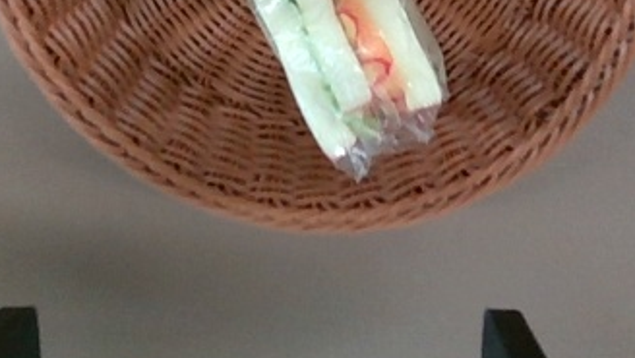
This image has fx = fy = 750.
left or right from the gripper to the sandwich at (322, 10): right
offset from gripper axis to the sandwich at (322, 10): 0.01m to the right, then 0.06m up
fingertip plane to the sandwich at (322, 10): 0.12m
